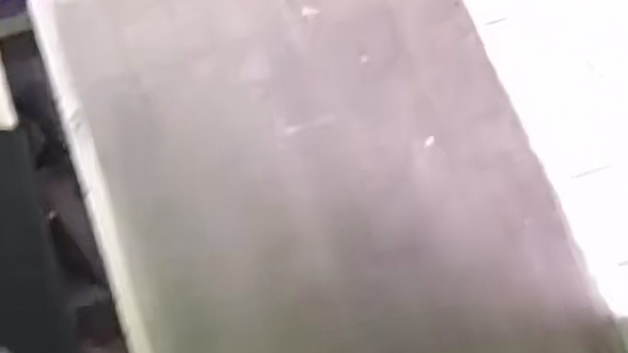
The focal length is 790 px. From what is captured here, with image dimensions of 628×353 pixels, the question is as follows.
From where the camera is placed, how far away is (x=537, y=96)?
1.729m

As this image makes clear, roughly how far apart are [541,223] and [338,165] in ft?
0.593

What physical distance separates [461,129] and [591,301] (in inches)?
7.29

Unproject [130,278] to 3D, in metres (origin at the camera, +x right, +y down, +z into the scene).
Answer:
(-0.157, 0.087, 0.660)

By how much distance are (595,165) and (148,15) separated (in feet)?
3.956

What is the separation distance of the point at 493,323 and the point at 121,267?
31.6 cm

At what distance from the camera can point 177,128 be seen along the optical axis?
28.30 inches

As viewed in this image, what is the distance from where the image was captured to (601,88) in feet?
5.701

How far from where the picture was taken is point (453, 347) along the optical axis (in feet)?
2.167

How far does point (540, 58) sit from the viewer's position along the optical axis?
1.793 metres

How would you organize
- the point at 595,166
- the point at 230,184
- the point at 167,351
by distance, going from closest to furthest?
1. the point at 167,351
2. the point at 230,184
3. the point at 595,166

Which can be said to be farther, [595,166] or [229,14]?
[595,166]

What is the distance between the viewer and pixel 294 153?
71.7 centimetres

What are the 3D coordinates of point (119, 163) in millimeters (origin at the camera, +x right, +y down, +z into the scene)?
(-176, -11, 700)

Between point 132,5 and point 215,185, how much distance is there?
0.207 meters

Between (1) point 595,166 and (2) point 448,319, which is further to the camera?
(1) point 595,166

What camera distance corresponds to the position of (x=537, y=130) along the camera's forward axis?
5.615ft

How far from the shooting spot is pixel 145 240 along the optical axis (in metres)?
0.674

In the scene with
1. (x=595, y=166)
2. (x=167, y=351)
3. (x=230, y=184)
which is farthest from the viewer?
(x=595, y=166)

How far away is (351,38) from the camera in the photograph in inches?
30.35

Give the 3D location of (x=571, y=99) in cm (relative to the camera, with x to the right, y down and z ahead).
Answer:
(52.9, -15.6, 172.4)

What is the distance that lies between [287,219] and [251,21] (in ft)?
0.678
